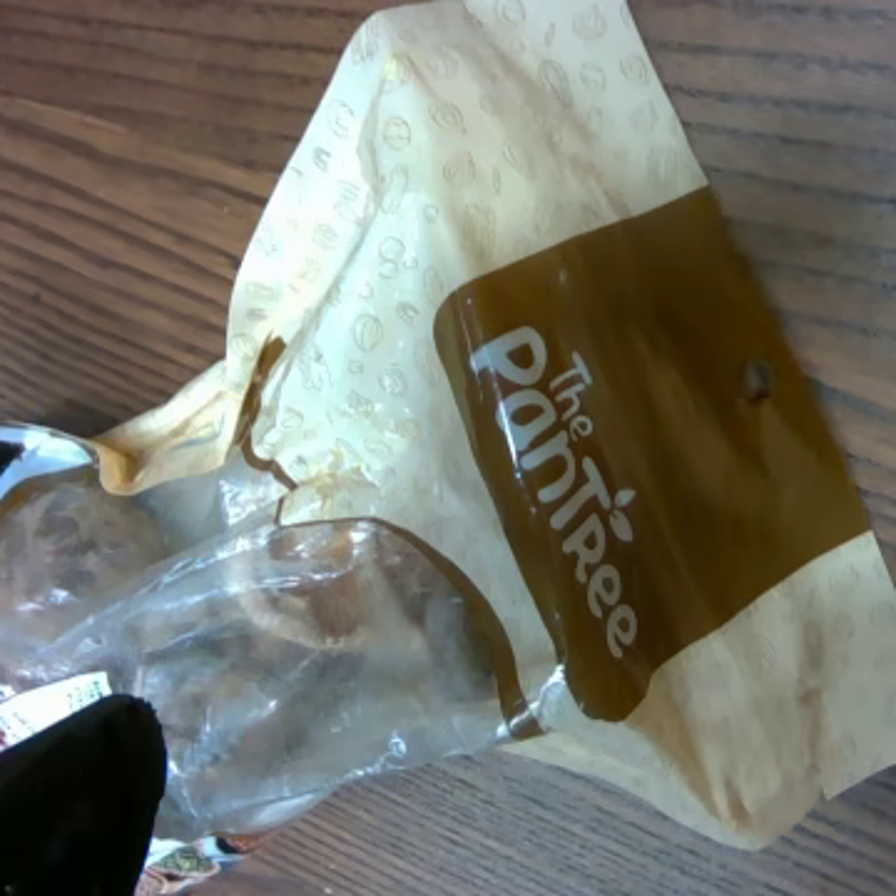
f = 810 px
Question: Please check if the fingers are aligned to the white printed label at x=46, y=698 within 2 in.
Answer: no

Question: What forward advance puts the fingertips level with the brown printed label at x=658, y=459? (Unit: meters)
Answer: about 0.045 m

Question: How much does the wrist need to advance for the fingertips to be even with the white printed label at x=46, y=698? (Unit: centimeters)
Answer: about 5.7 cm

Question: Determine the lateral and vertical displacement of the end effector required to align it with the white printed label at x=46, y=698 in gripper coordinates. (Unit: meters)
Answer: left 0.106 m, then down 0.046 m

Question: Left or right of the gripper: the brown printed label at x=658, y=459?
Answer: right

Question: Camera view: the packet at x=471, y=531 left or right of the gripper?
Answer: left

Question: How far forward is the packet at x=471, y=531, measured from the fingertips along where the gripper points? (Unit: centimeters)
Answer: about 3.8 cm

